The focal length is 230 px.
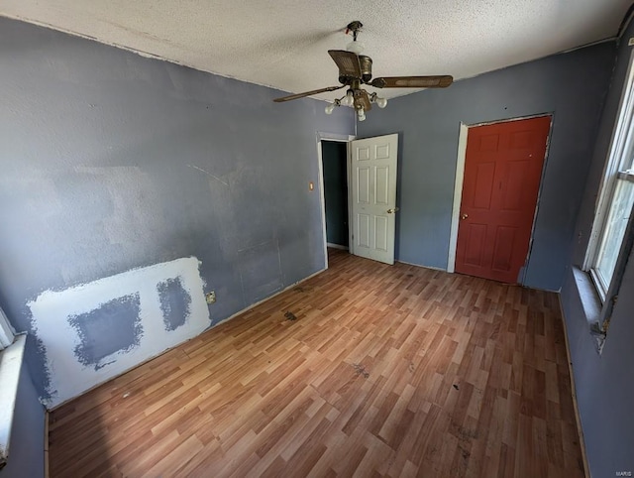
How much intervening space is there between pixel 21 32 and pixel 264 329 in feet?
8.40

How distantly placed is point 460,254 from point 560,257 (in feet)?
3.06

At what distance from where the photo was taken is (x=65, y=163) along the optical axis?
4.95 feet

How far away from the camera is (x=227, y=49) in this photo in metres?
1.78

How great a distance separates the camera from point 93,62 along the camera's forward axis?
1.55 m

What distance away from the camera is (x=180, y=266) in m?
2.07

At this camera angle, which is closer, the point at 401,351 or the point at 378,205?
the point at 401,351

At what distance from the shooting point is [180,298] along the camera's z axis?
2.10 meters

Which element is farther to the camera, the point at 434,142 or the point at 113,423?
the point at 434,142

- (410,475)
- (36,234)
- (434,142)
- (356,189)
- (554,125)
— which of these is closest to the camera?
(410,475)

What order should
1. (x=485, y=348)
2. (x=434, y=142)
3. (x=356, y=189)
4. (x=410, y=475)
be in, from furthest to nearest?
(x=356, y=189)
(x=434, y=142)
(x=485, y=348)
(x=410, y=475)

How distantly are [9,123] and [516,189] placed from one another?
4.15m

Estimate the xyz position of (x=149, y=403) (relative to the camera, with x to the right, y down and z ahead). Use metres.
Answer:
(-1.15, 1.13, 1.61)

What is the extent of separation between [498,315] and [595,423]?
1.26 meters

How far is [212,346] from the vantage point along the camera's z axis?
2.12m

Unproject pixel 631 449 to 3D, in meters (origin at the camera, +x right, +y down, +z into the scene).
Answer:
(1.07, 0.72, 0.80)

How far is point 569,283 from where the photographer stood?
7.15 ft

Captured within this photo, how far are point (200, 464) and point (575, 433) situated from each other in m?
2.02

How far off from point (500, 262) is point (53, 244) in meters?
4.16

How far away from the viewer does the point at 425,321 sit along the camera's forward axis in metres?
2.28

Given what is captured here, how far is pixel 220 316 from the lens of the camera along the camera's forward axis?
2410mm

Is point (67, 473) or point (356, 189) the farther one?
point (356, 189)

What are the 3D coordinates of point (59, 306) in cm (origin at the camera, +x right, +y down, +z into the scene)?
(-170, 45, 156)
